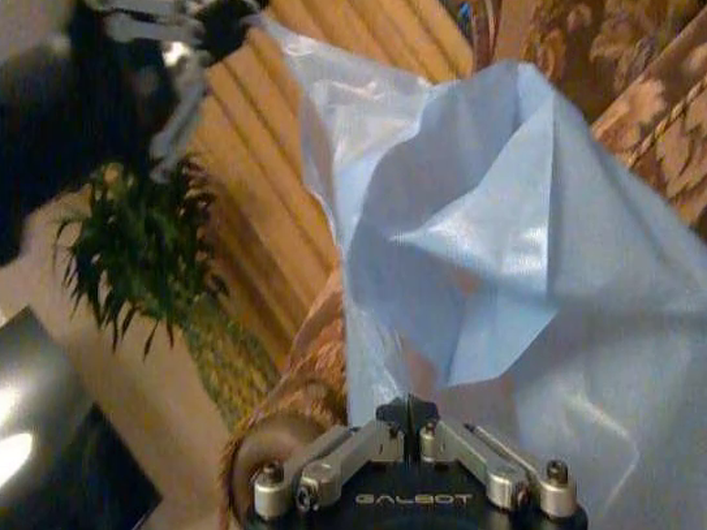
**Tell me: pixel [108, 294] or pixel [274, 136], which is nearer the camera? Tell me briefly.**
That would be pixel [108, 294].

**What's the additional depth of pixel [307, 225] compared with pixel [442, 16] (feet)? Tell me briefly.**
I'd say 1.5 ft.

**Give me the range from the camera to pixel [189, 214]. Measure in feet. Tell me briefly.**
7.1 ft or so.

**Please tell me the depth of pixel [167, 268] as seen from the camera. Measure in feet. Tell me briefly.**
Depth: 6.5 ft.

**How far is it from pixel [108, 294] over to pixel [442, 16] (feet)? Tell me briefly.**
roughly 6.0 ft

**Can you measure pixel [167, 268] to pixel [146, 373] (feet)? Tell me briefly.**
The distance is about 1.8 ft.

